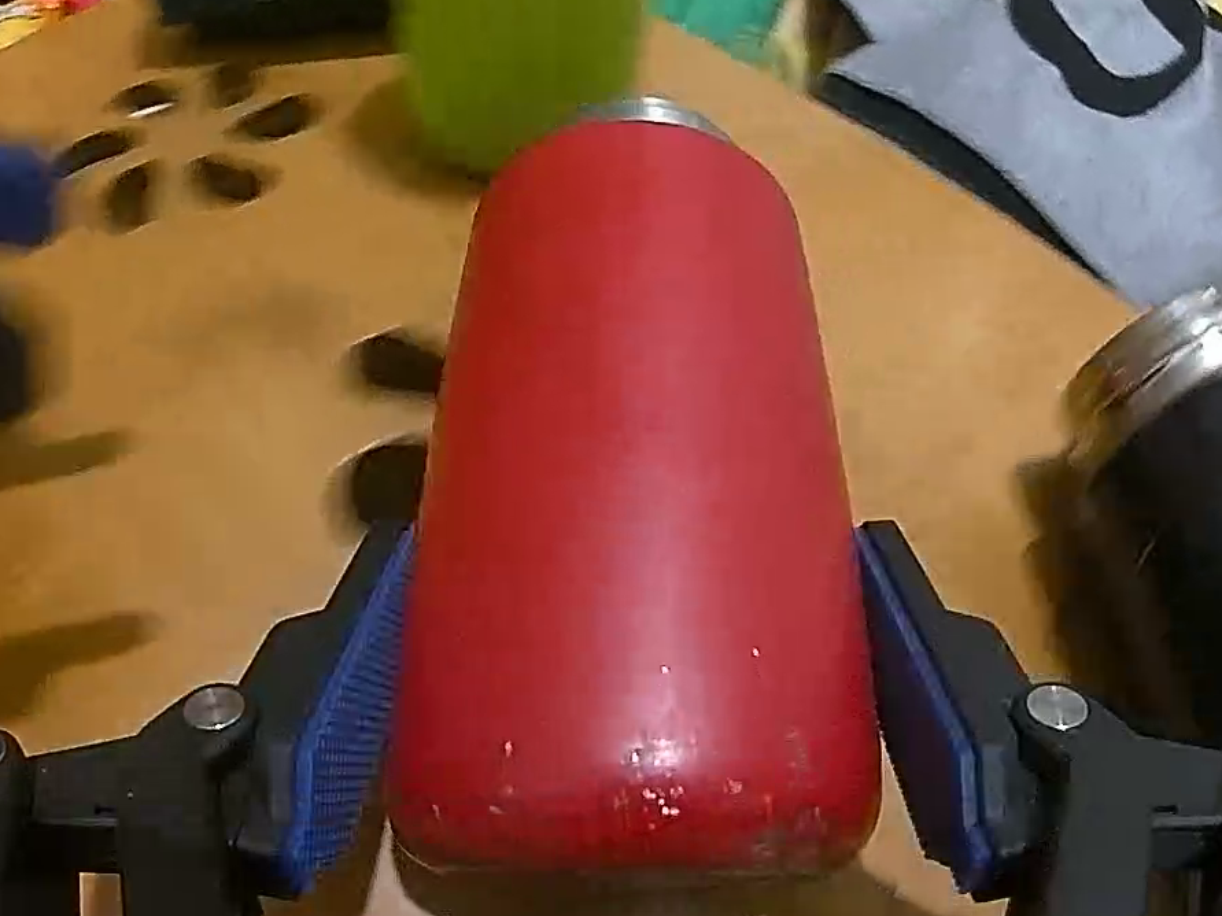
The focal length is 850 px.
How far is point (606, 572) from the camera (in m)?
0.087
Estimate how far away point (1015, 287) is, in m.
0.215
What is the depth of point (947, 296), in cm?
20.8
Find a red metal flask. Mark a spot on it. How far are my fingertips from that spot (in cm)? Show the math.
Where the fingertips would meet: pixel (628, 566), depth ≈ 12.9 cm
Red metal flask: pixel (631, 657), depth ≈ 8.1 cm
Ahead = object depth - fingertip depth = 8.1 - 12.9 = -4.8 cm
Right of the fingertips ≈ 0.0 cm
Down from the fingertips ≈ -0.4 cm
Distance = sqrt(ahead^2 + right^2 + down^2) = sqrt((-4.8)^2 + 0.0^2 + (-0.4)^2) = 4.8 cm
